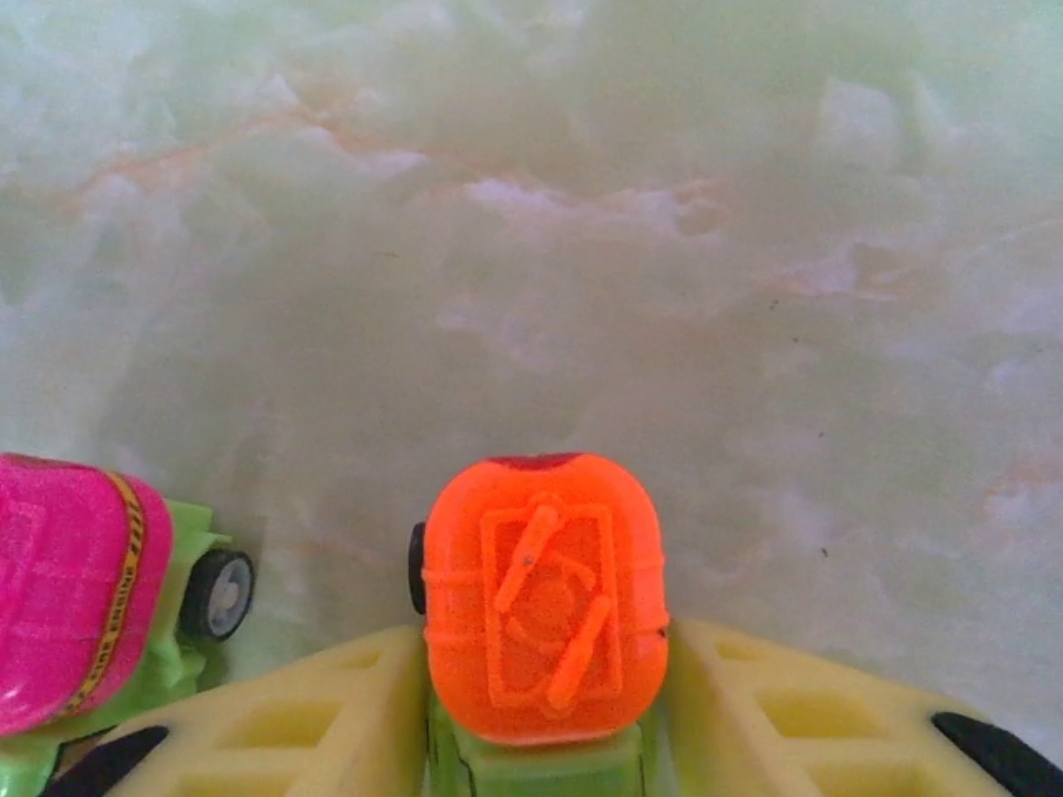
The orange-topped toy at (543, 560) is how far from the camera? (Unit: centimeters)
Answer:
The camera is 6.5cm from the orange-topped toy at (543, 560).
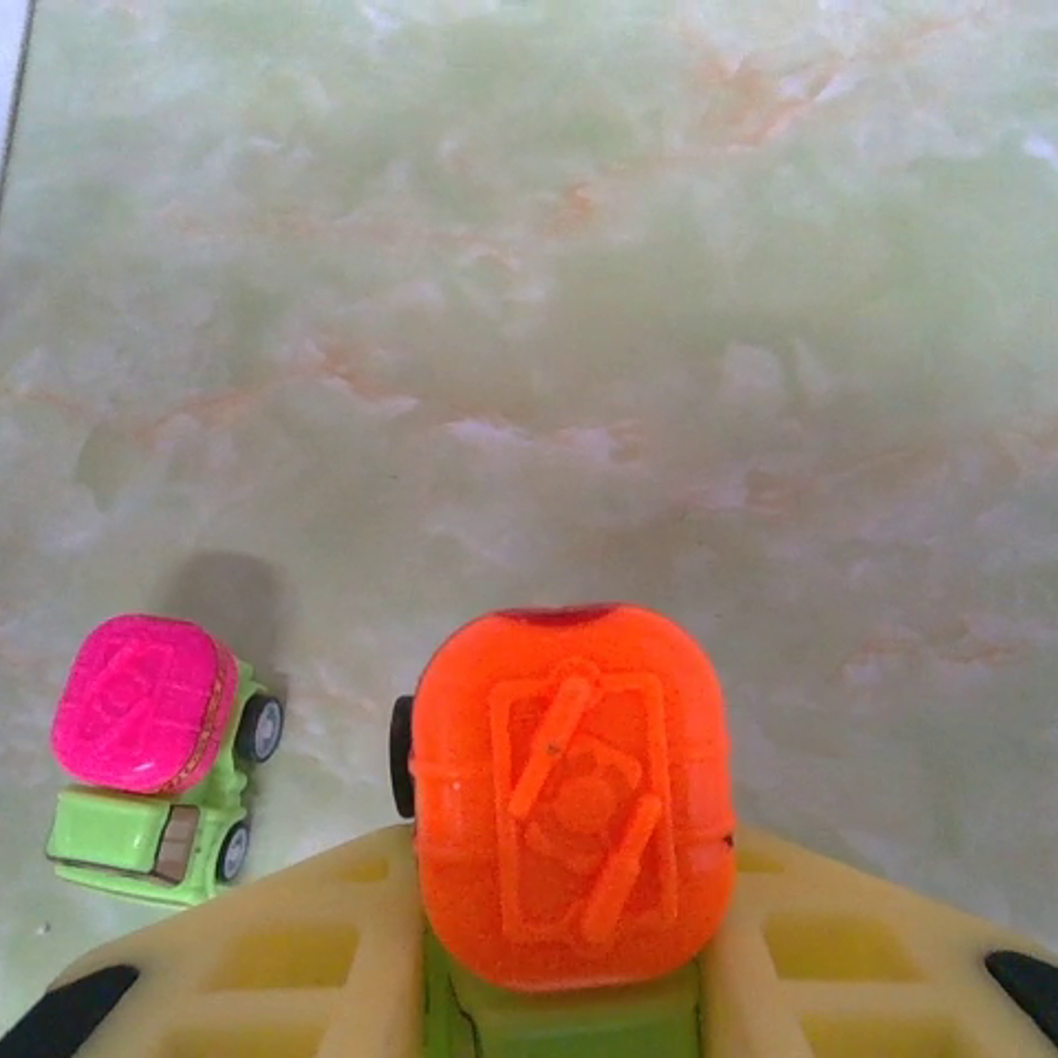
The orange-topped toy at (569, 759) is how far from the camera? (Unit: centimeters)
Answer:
The camera is 6.2cm from the orange-topped toy at (569, 759).
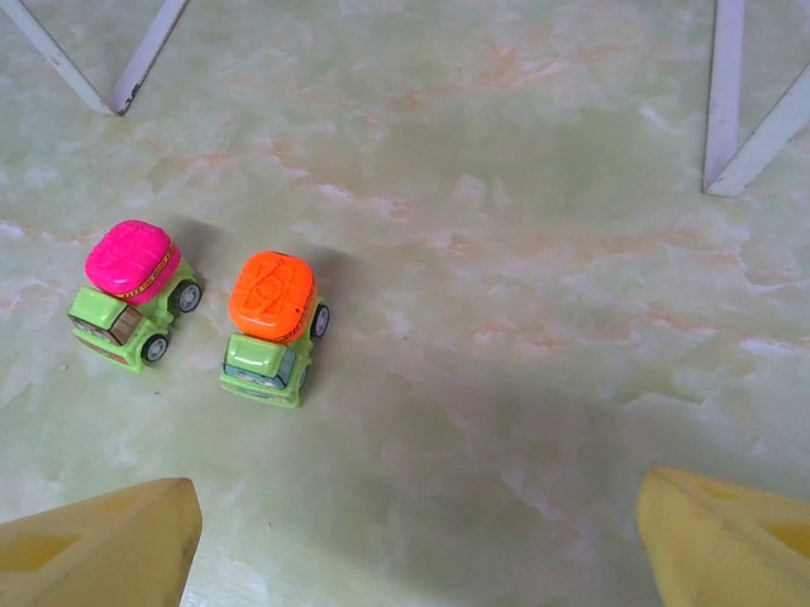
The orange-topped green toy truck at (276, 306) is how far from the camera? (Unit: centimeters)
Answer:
The camera is 16.2cm from the orange-topped green toy truck at (276, 306).
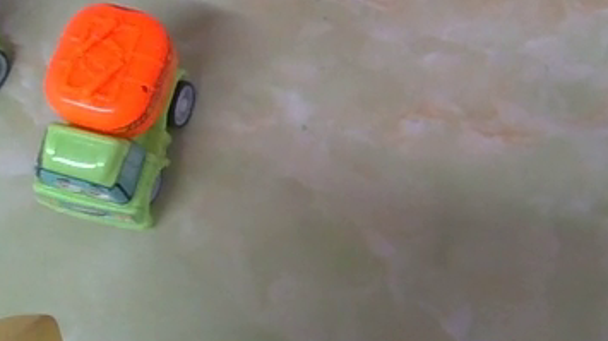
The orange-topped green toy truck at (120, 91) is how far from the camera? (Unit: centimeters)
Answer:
The camera is 15.0cm from the orange-topped green toy truck at (120, 91).
